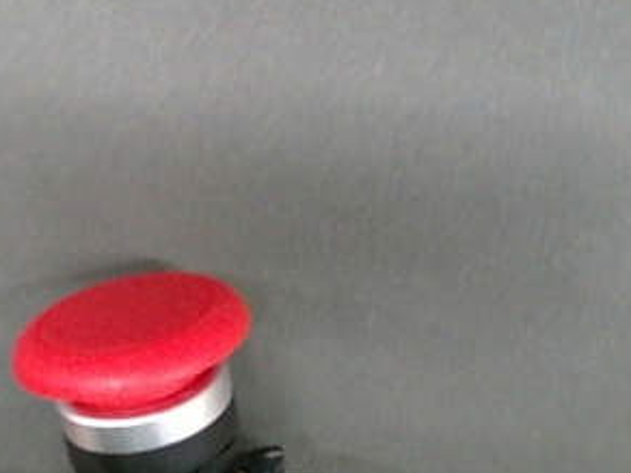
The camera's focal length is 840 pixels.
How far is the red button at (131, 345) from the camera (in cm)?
13.6
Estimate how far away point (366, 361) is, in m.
0.17
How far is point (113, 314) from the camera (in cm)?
13.9
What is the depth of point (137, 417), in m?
0.13
